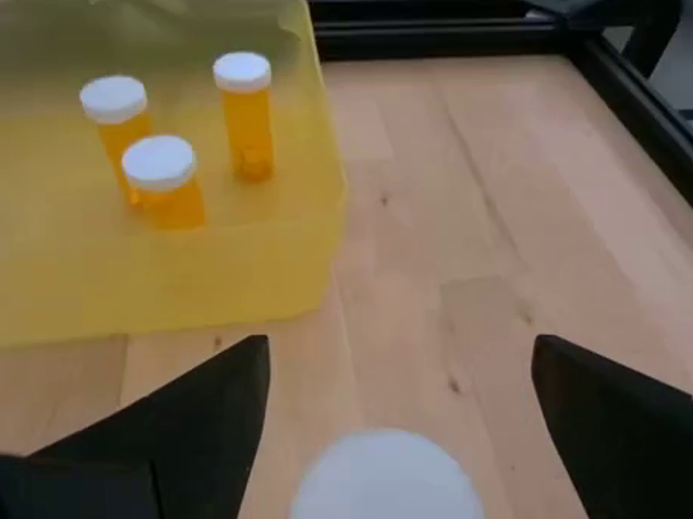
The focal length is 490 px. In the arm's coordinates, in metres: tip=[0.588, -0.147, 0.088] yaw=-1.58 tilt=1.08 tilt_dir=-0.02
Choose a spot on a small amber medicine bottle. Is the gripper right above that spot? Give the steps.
Small amber medicine bottle: at (244, 73)
Where the gripper would land: (373, 483)
Error right in the image ≈ -0.061 m
Error up in the image ≈ 0.157 m
Image right, in the arm's axes = (cos(yaw), sin(yaw)) = (cos(-1.58), sin(-1.58)) = (-0.009, -1.000)
Image up, in the arm's axes = (-sin(yaw), cos(yaw)) = (1.000, -0.009)
Move = error right · image right + error up · image up = -0.061 · (-0.009, -1.000) + 0.157 · (1.000, -0.009) = (0.158, 0.060) m
New position = tip + move = (0.588, -0.147) + (0.158, 0.060) = (0.746, -0.087) m
Length of the move = √(0.158² + 0.060²) = 0.169 m
Lined up (within 0.02 m)? 0.169 ≥ 0.02, so no
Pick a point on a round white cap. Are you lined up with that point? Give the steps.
Round white cap: at (386, 489)
Where the gripper would land: (373, 483)
Error right in the image ≈ -0.003 m
Error up in the image ≈ -0.022 m
Image right, in the arm's axes = (cos(yaw), sin(yaw)) = (cos(-1.58), sin(-1.58)) = (-0.009, -1.000)
Image up, in the arm's axes = (-sin(yaw), cos(yaw)) = (1.000, -0.009)
Move = error right · image right + error up · image up = -0.003 · (-0.009, -1.000) + (-0.022) · (1.000, -0.009) = (-0.022, 0.003) m
New position = tip + move = (0.588, -0.147) + (-0.022, 0.003) = (0.566, -0.144) m
Length of the move = √((-0.022)² + 0.003²) = 0.022 m
Lined up (within 0.02 m)? 0.022 ≥ 0.02, so no
